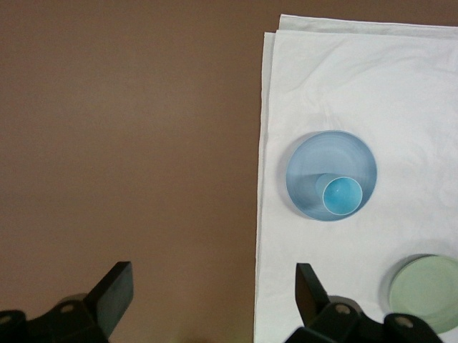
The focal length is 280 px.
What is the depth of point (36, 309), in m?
0.659
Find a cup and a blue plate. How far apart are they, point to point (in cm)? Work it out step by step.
Cup: pixel (341, 195), depth ≈ 56.6 cm
Blue plate: pixel (315, 153), depth ≈ 59.7 cm
Gap across the image ≈ 9.9 cm
Depth gap = 59.7 − 56.6 = 3.1 cm
Distance = √(gap across the image² + depth gap²) = √(9.9² + 3.1²) = 10.4 cm
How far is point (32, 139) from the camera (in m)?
0.598
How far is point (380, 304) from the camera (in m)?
0.656
